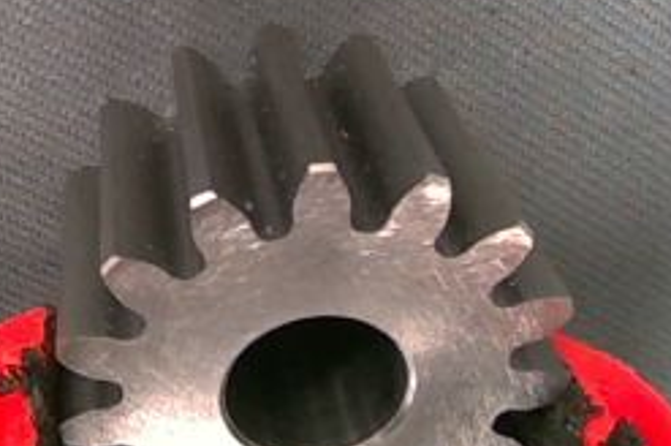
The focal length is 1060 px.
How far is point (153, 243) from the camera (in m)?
0.08
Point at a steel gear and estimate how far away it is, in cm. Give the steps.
Pixel: (311, 305)
Edges: (66, 280), (564, 322)
Size in the image = √((564 − 66)² + (322 − 280)²) = 500 px
Real size ≈ 3.8 cm
Distance from the camera = focal length × real size / size in the image = 1060 × 3.8 / 500 = 8.1 cm
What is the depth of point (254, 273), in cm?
7.5
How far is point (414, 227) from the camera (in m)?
0.07
